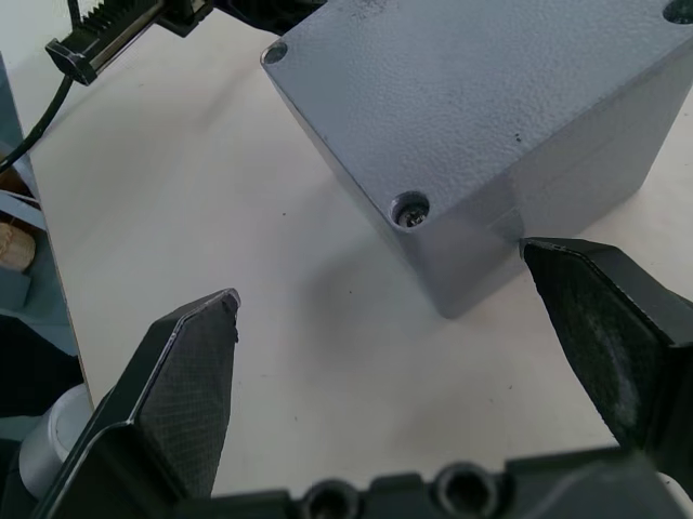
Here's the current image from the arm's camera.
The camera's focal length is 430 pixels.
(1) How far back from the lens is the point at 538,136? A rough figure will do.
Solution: 8 cm or so.
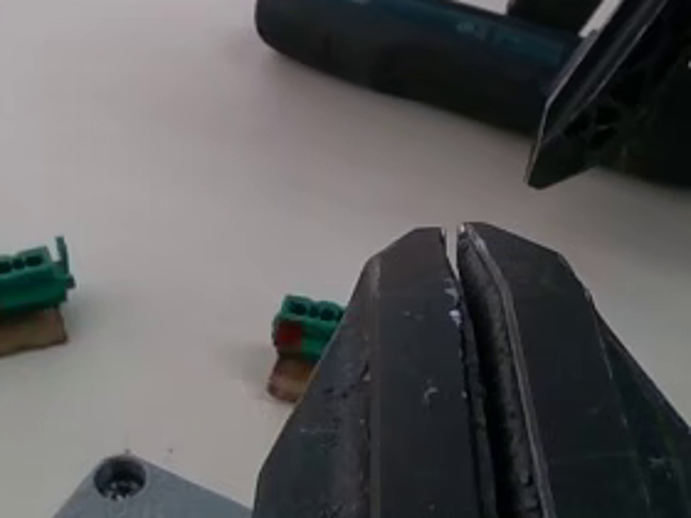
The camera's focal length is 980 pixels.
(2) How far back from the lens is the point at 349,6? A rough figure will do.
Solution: 33 cm or so.
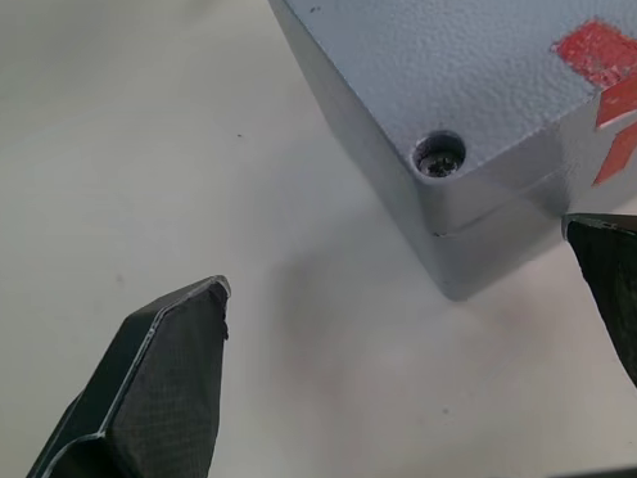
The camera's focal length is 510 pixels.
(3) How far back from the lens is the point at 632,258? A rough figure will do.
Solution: 7 cm or so.
